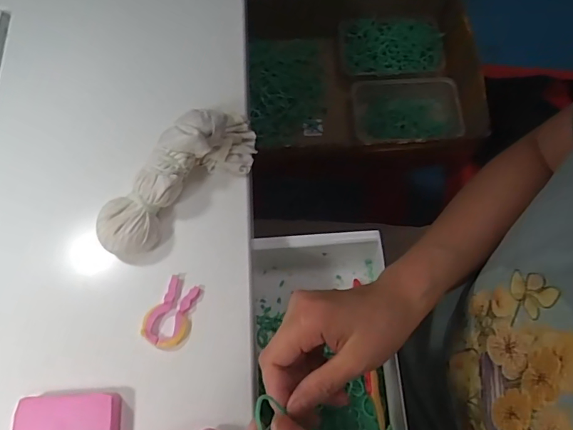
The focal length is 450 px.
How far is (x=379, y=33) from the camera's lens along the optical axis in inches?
29.21

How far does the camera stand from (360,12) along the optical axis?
0.74m

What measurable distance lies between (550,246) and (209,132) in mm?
261

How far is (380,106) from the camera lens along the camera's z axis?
0.73 metres

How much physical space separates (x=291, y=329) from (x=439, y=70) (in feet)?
1.92

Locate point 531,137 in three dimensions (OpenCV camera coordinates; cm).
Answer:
(20.5, -6.5, 37.9)

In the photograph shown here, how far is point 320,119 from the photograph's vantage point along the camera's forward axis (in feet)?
2.42

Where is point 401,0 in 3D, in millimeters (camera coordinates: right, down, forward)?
(186, -347, 729)

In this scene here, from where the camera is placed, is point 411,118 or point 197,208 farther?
point 411,118

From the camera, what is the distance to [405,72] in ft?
2.36

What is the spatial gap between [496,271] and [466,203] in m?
0.07

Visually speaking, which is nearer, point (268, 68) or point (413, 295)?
point (413, 295)

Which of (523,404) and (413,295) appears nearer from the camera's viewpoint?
(523,404)

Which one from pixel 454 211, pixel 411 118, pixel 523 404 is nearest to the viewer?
pixel 523 404

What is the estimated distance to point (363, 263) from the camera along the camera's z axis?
47.9cm

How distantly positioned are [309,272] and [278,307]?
4.9 centimetres

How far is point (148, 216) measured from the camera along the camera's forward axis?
37.7cm

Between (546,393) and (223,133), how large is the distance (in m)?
0.30

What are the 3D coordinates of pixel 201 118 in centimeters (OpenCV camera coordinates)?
(-7.2, -8.1, 38.0)

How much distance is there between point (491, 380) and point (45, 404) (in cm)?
31.9

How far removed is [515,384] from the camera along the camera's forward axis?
0.29 metres

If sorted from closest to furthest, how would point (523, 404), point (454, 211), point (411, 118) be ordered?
point (523, 404) < point (454, 211) < point (411, 118)

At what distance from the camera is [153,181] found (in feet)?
1.23
